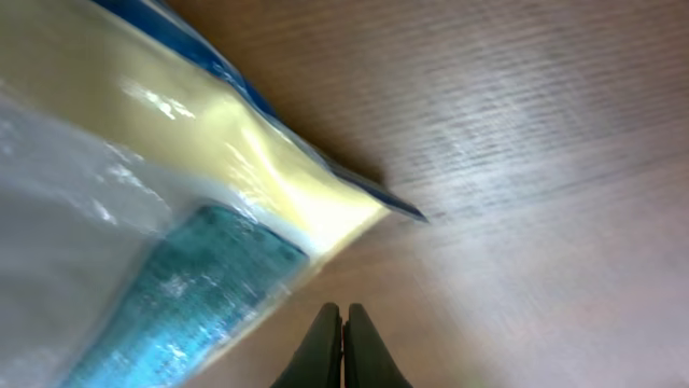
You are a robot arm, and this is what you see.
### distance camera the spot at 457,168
10.2 cm.

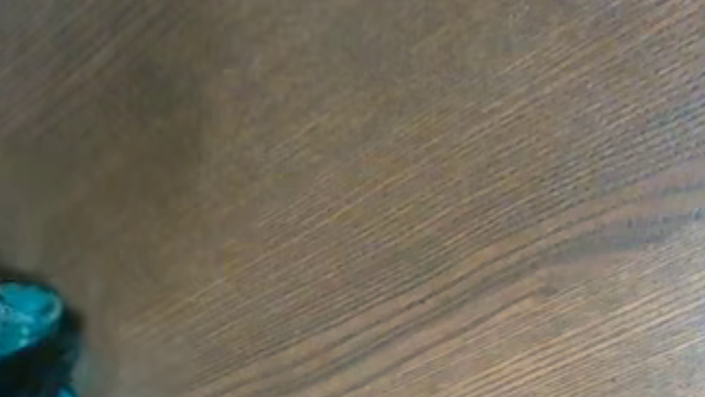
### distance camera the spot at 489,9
26.6 cm.

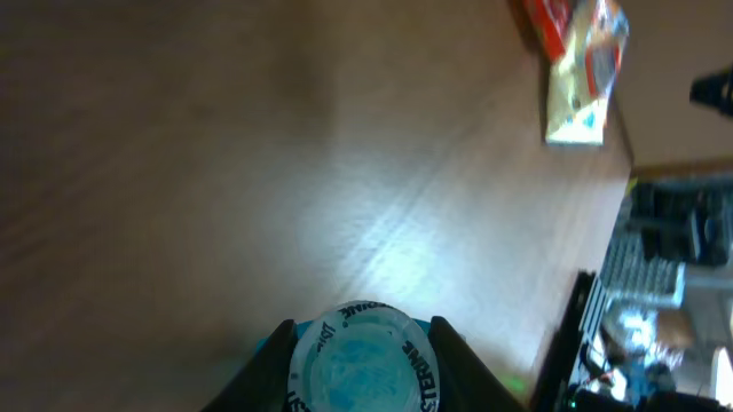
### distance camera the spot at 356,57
29.5 cm.

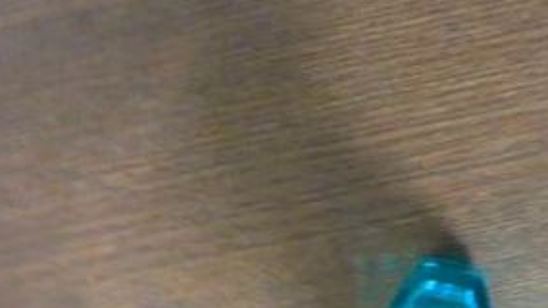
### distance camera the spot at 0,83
27.1 cm.

